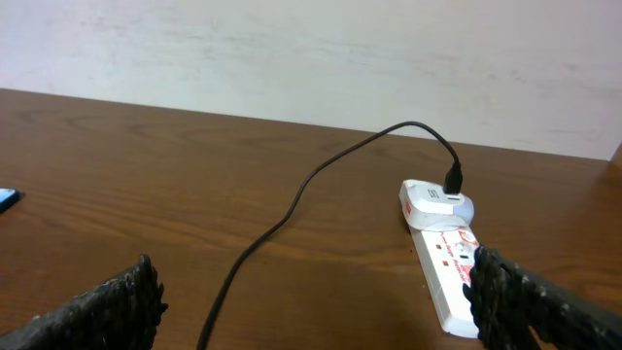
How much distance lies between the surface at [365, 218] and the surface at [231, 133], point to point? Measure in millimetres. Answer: Approx. 302 millimetres.
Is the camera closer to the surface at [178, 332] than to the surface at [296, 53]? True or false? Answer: True.
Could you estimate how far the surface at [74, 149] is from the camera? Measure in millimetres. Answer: Approx. 474 millimetres.
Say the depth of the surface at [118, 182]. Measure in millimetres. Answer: Approx. 414 millimetres.
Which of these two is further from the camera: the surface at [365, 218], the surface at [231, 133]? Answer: The surface at [231, 133].
